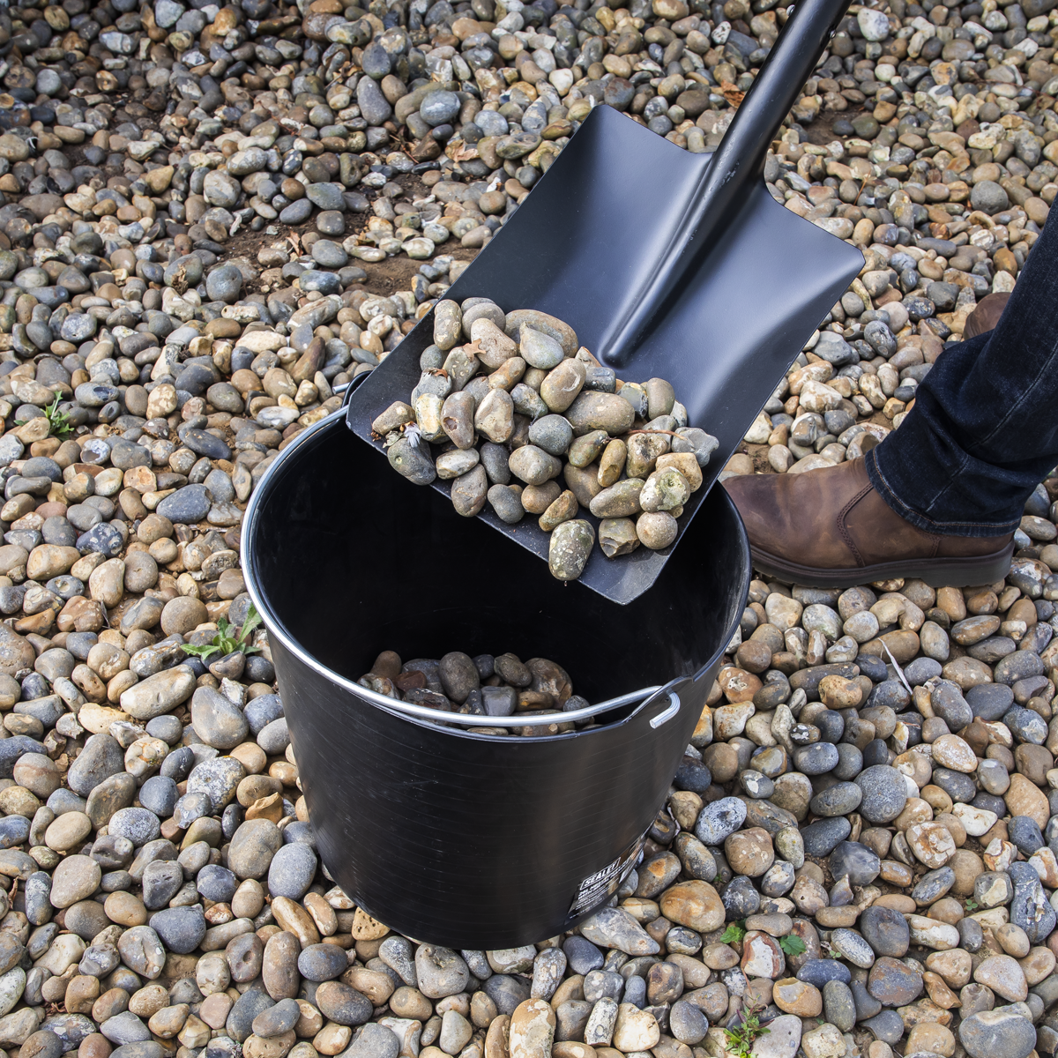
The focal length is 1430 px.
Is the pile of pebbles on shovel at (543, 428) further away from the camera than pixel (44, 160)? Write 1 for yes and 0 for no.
0
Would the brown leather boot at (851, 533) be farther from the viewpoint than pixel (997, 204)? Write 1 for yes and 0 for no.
0
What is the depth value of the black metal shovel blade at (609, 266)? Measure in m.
1.105 metres.
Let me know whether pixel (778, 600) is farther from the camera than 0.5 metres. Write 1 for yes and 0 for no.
1
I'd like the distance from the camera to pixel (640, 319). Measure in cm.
107.6 centimetres.
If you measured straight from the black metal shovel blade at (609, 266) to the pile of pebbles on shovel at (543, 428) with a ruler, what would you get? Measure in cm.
20.2 centimetres.
